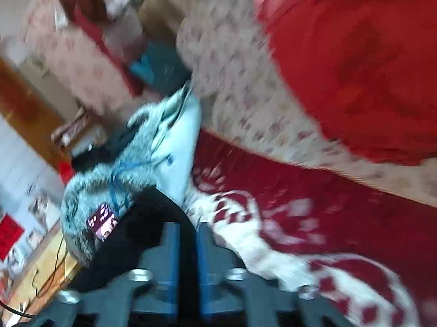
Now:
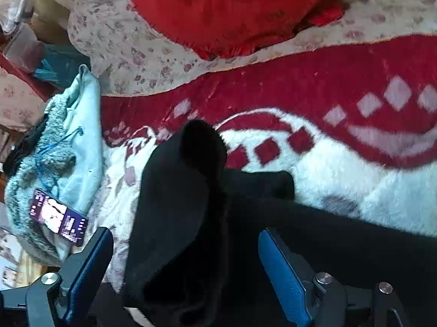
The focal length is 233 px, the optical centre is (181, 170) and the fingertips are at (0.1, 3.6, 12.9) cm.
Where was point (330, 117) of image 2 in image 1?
[428, 307]
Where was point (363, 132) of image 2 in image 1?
out of view
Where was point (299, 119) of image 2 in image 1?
[405, 295]
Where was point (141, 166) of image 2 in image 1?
[235, 245]
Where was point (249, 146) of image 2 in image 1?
[356, 300]
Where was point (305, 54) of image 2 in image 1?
[435, 214]
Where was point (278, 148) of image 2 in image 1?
[377, 315]
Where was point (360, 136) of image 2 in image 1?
out of view
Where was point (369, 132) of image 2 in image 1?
out of view
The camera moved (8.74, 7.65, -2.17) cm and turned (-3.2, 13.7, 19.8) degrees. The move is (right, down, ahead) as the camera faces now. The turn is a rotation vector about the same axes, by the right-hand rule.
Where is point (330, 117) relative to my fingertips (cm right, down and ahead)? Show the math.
Same point in image 1: (428, 307)
Lens distortion: too large to triangulate
Depth ~ 15.1 cm
Right of the camera ~ 11.6 cm
Down from the camera ~ -4.1 cm
From the fingertips = (right, down, depth) - fingertips = (11.6, -4.1, 15.1) - (0.1, 3.6, 12.9) = (11.5, -7.7, 2.2) cm
Between the fingers? no
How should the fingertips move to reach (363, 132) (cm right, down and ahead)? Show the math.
Same point in image 1: out of view, so can't triangulate
Depth ~ 12.5 cm
Right of the camera ~ 12.8 cm
Down from the camera ~ -2.7 cm
From the fingertips = (right, down, depth) - fingertips = (12.8, -2.7, 12.5) - (0.1, 3.6, 12.9) = (12.7, -6.3, -0.4) cm
Between the fingers? no
